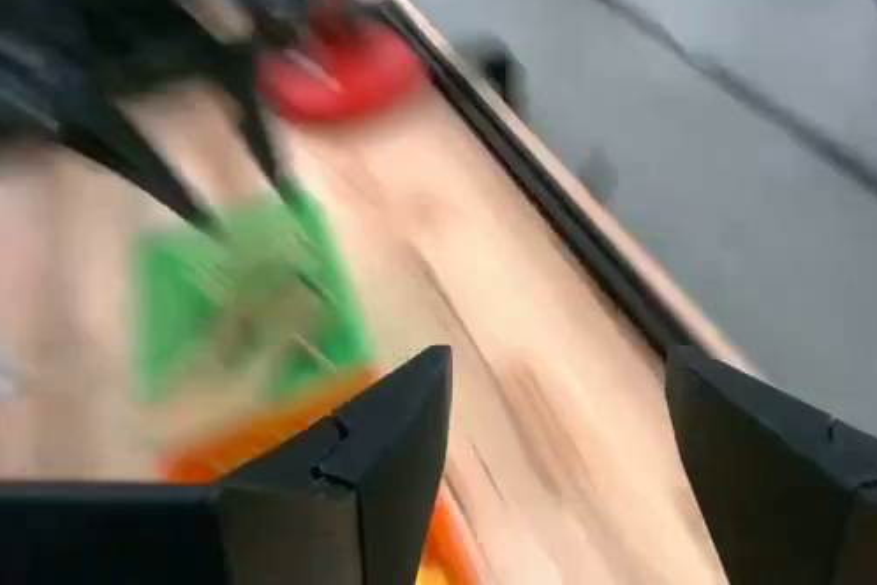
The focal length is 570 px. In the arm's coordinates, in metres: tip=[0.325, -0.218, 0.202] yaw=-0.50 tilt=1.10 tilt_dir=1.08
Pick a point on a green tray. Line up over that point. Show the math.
Green tray: at (178, 305)
Going straight down, the gripper lands: below the picture
Gap right in the picture: about -0.222 m
Gap up in the picture: about 0.170 m
Picture right, in the arm's axes = (cos(yaw), sin(yaw)) = (cos(-0.50), sin(-0.50)) = (0.878, -0.479)
Picture up, in the arm's axes = (-sin(yaw), cos(yaw)) = (0.479, 0.878)
Move = gap right * picture right + gap up * picture up = -0.222 * (0.878, -0.479) + 0.170 * (0.479, 0.878) = (-0.113, 0.256) m
Goal = tip + move = (0.325, -0.218) + (-0.113, 0.256) = (0.212, 0.038) m
Length of the move = sqrt((-0.113)^2 + 0.256^2) = 0.280 m
Lined up before the move (within 0.02 m)? 0.280 >= 0.02, so no
